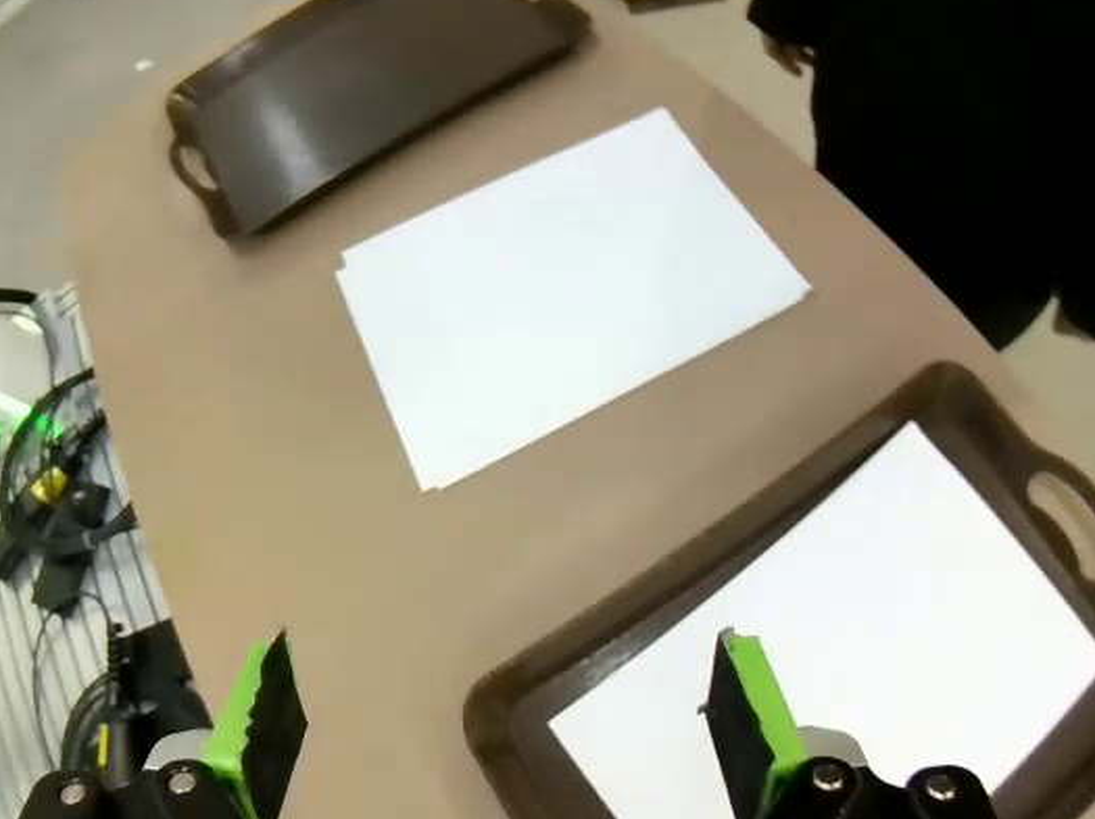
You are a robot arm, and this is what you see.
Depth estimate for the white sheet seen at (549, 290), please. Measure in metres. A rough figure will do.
0.54m
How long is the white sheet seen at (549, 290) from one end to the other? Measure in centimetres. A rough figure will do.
30cm
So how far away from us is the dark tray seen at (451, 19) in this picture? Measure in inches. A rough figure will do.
27in
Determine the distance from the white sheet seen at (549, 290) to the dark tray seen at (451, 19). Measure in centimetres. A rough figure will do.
36cm
